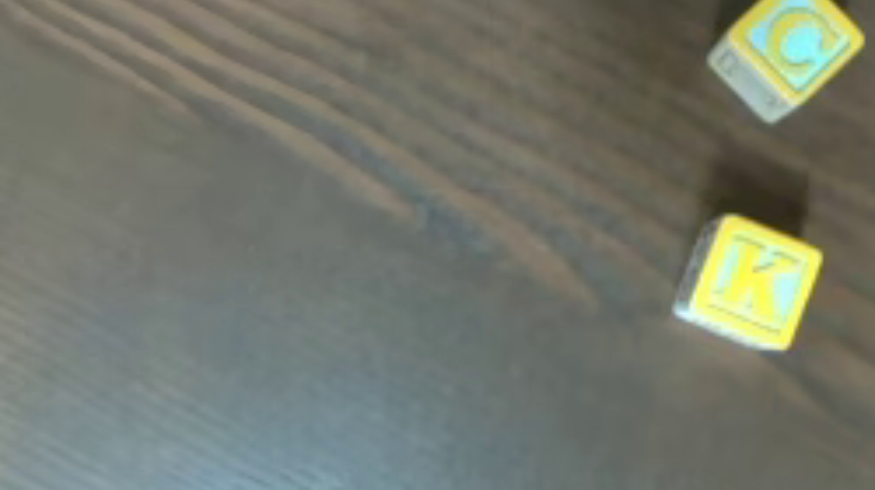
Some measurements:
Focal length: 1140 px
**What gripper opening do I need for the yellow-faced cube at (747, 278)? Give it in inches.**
1.3 inches

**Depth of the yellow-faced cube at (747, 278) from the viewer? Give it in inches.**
12.5 inches

